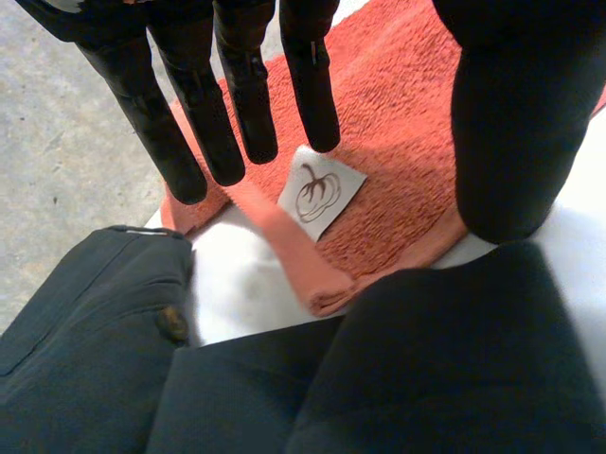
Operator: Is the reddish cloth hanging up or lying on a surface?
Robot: Lying on a surface
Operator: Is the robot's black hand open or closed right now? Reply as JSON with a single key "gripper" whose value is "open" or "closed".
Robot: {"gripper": "open"}
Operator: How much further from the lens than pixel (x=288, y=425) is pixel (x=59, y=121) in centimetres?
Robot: 36.5
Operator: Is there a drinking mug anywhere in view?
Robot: No, there is no mug in view.
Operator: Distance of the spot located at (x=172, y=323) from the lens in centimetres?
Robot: 15.4
